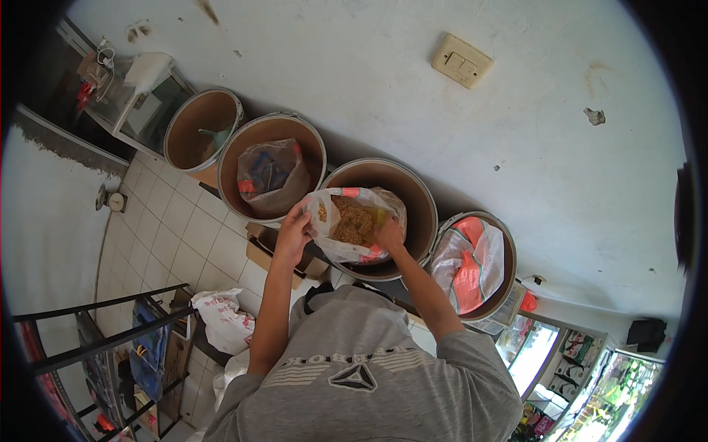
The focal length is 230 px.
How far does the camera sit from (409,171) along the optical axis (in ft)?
2.246

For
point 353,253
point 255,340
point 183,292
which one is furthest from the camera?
point 183,292

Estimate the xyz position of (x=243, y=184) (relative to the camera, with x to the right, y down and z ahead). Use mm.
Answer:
(-376, -130, 753)

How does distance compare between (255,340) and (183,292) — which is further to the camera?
(183,292)

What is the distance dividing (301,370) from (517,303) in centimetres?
124.8

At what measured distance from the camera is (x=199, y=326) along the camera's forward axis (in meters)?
1.178

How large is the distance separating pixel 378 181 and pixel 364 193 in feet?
0.459

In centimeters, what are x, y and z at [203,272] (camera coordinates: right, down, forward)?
(-105.4, 37.9, 138.2)

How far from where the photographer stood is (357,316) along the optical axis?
1.251 ft

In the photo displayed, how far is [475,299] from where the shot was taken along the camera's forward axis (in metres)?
0.617

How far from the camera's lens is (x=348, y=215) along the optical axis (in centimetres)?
83.8

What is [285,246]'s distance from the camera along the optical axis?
0.418m

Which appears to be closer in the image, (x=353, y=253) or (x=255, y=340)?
(x=255, y=340)

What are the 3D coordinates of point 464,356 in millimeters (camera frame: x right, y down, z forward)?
(176, 205, 263)

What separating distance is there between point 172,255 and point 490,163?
202.7 centimetres

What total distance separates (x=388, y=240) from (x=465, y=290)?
308mm

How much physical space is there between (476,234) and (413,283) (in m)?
0.277

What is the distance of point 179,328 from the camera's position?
1157 millimetres

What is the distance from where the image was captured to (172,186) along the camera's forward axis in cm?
147.8

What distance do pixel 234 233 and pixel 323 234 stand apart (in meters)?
1.181

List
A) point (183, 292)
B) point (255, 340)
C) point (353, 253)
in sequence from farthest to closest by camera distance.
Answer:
1. point (183, 292)
2. point (353, 253)
3. point (255, 340)

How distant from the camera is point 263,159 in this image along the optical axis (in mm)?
876
